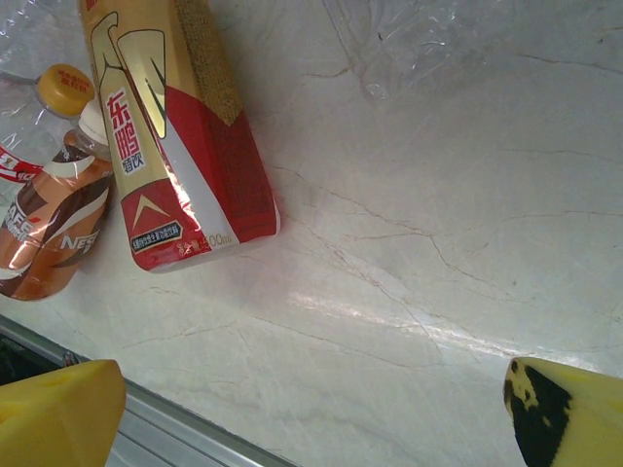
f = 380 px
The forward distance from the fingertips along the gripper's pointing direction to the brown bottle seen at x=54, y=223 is 17 cm.
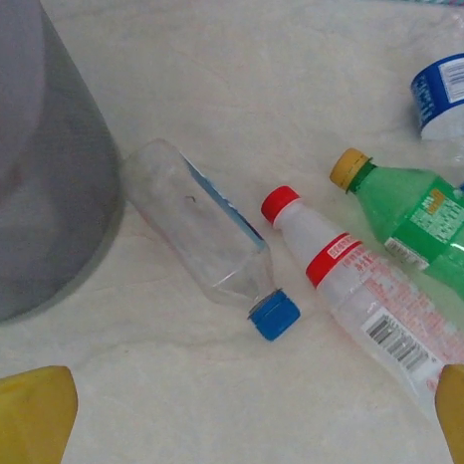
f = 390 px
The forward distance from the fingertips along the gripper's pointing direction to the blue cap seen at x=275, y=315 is 14 cm.
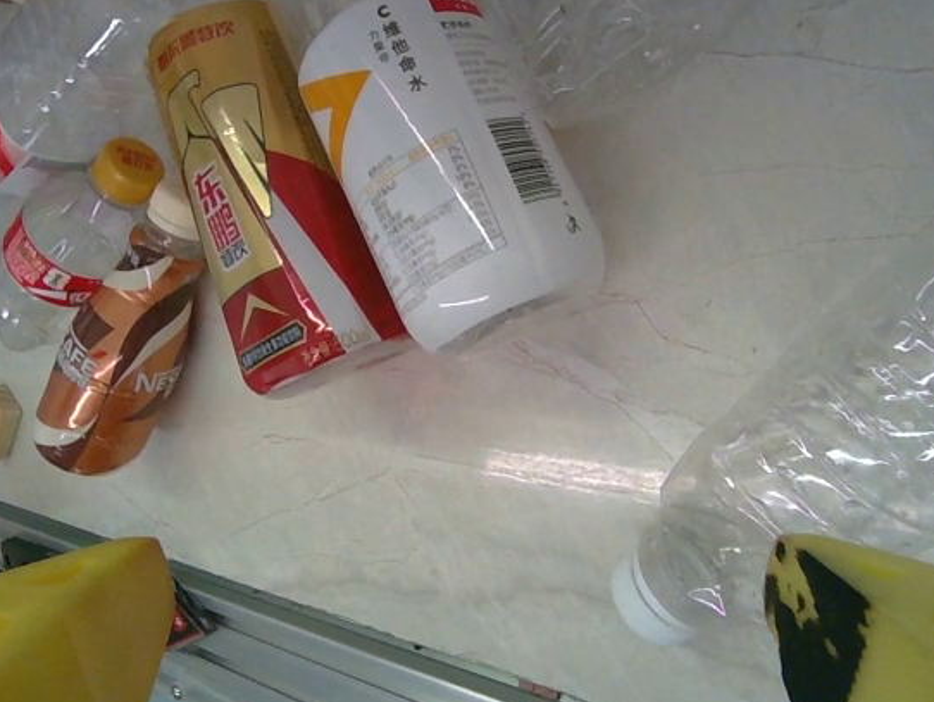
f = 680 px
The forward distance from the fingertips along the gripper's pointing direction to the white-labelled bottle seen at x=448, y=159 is 12 cm.
